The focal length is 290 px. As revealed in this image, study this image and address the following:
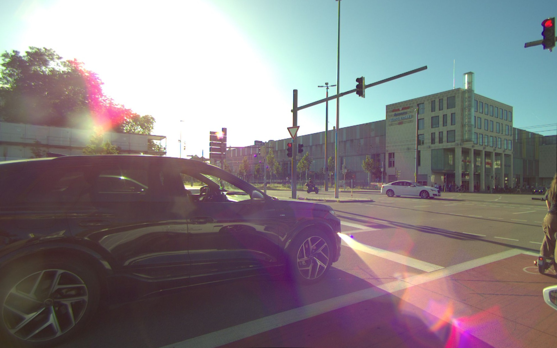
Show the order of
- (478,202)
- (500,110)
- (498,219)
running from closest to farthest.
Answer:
(498,219), (478,202), (500,110)

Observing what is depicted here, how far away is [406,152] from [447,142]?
928 centimetres

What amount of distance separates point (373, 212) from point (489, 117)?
245 ft

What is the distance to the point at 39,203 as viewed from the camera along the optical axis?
2.54 m

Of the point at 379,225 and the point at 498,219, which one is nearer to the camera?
the point at 379,225

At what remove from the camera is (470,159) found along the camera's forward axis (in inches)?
2488

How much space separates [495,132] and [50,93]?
92209mm

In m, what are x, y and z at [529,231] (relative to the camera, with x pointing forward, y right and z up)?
(8.11, 7.06, -1.51)

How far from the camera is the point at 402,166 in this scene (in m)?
69.8

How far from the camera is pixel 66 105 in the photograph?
53.7m

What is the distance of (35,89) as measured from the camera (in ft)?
144

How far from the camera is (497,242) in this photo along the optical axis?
263 inches

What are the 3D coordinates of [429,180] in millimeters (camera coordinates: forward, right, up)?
(64868, 33903, -984)

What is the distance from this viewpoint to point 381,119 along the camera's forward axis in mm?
75011

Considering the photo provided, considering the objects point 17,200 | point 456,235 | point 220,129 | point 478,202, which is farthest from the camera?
point 220,129

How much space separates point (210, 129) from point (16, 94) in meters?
37.1

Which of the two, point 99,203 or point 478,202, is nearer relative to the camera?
point 99,203

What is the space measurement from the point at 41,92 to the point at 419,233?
57.5 metres

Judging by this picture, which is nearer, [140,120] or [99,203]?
[99,203]

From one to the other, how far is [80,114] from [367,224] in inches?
2174

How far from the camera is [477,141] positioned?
212ft

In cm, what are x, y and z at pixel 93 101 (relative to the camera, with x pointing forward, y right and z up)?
(4791, -3133, 1211)

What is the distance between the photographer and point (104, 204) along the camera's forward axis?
111 inches
